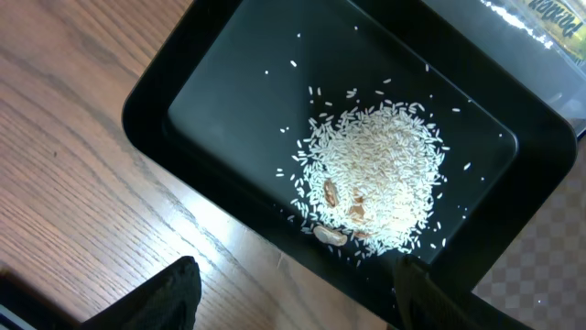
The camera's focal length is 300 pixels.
To point the jaws dead-on at the black tray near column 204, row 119, how much should they move horizontally and vertically in the end effector's frame (millimeters)? Use signs: + is right and up. Answer: [-70, 3]
Teleop check — nudging the hand 96mm forward, would it still be short of the black tray? Answer: Yes
